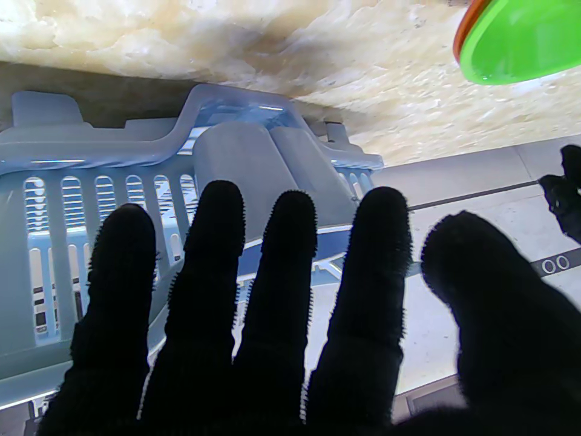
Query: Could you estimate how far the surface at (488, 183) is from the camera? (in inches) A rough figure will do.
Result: approximately 32 in
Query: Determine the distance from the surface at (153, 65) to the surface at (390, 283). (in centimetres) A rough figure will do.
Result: approximately 22 cm
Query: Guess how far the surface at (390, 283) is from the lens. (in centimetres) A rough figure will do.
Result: approximately 10 cm
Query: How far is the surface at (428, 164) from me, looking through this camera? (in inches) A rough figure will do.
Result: approximately 30 in
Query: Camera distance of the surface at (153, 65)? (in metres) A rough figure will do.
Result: approximately 0.23 m
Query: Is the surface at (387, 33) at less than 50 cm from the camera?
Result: yes
